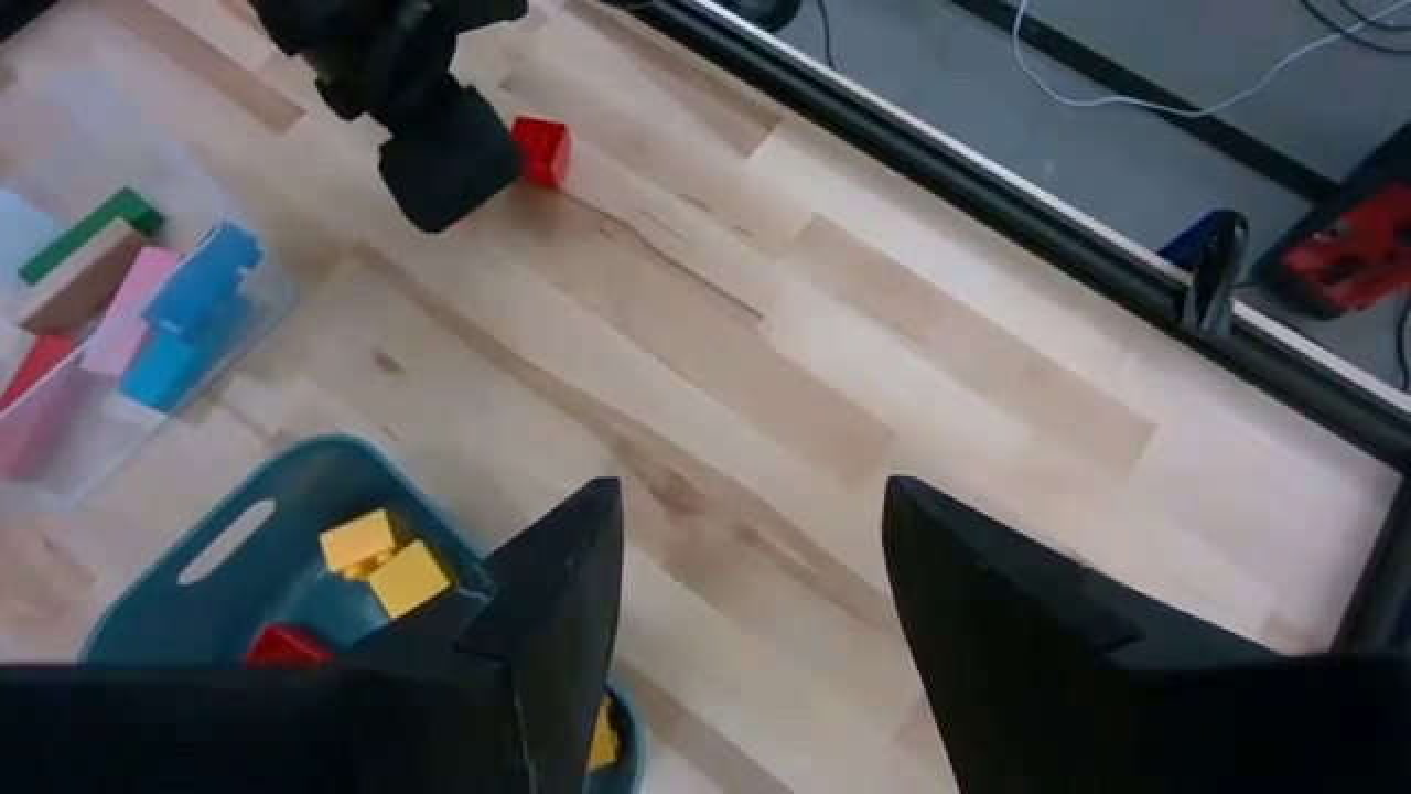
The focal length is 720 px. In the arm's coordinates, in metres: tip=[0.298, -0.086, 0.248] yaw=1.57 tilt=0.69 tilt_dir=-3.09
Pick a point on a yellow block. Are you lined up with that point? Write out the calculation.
Yellow block: pixel (408, 581)
Where the gripper would land if lowered vertically: (745, 600)
Gap right in the image ≈ -0.155 m
Gap up in the image ≈ 0.007 m
Image right, in the arm's axes = (cos(yaw), sin(yaw)) = (cos(1.57), sin(1.57)) = (0.001, 1.000)
Image up, in the arm's axes = (-sin(yaw), cos(yaw)) = (-1.000, 0.001)
Move = gap right * image right + gap up * image up = -0.155 * (0.001, 1.000) + 0.007 * (-1.000, 0.001) = (-0.007, -0.155) m
New position = tip + move = (0.298, -0.086) + (-0.007, -0.155) = (0.291, -0.241) m
Distance to move = sqrt((-0.007)^2 + (-0.155)^2) = 0.155 m
Lined up (within 0.02 m)? 0.155 >= 0.02, so no
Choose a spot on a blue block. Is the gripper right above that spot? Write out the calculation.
Blue block: pixel (203, 283)
Where the gripper would land if lowered vertically: (745, 600)
Gap right in the image ≈ -0.273 m
Gap up in the image ≈ 0.153 m
Image right, in the arm's axes = (cos(yaw), sin(yaw)) = (cos(1.57), sin(1.57)) = (0.001, 1.000)
Image up, in the arm's axes = (-sin(yaw), cos(yaw)) = (-1.000, 0.001)
Move = gap right * image right + gap up * image up = -0.273 * (0.001, 1.000) + 0.153 * (-1.000, 0.001) = (-0.153, -0.273) m
New position = tip + move = (0.298, -0.086) + (-0.153, -0.273) = (0.145, -0.359) m
Distance to move = sqrt((-0.153)^2 + (-0.273)^2) = 0.313 m
Lined up (within 0.02 m)? 0.313 >= 0.02, so no
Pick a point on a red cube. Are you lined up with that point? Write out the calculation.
Red cube: pixel (541, 135)
Where the gripper would land if lowered vertically: (745, 600)
Gap right in the image ≈ -0.114 m
Gap up in the image ≈ 0.262 m
Image right, in the arm's axes = (cos(yaw), sin(yaw)) = (cos(1.57), sin(1.57)) = (0.001, 1.000)
Image up, in the arm's axes = (-sin(yaw), cos(yaw)) = (-1.000, 0.001)
Move = gap right * image right + gap up * image up = -0.114 * (0.001, 1.000) + 0.262 * (-1.000, 0.001) = (-0.262, -0.114) m
New position = tip + move = (0.298, -0.086) + (-0.262, -0.114) = (0.036, -0.200) m
Distance to move = sqrt((-0.262)^2 + (-0.114)^2) = 0.286 m
Lined up (within 0.02 m)? 0.286 >= 0.02, so no
